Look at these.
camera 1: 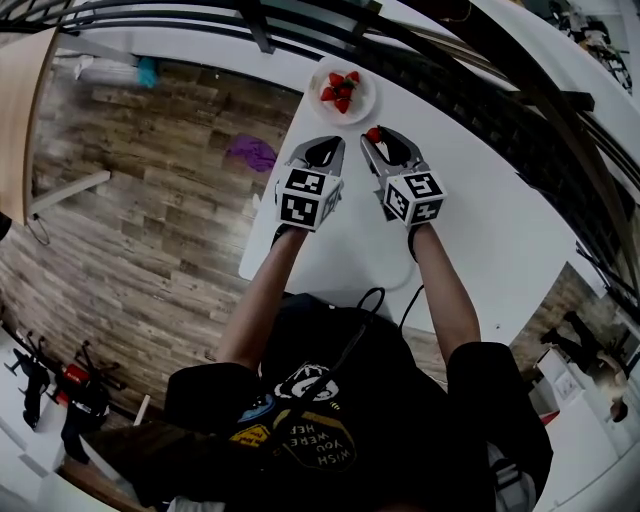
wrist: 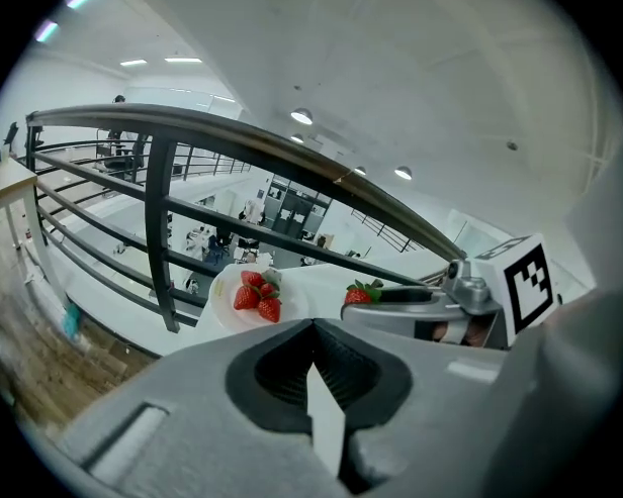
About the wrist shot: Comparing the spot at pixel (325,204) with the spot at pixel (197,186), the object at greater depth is the spot at pixel (325,204).
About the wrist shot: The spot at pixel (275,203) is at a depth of 7.4 m.
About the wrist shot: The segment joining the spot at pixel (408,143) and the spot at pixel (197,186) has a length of 5.3 m.
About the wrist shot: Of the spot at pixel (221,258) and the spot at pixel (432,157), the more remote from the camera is the spot at pixel (221,258).
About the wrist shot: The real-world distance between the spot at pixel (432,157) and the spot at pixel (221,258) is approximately 7.3 m.
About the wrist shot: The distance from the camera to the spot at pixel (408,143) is 3.3 m.
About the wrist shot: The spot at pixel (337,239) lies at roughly 8.4 m from the camera.
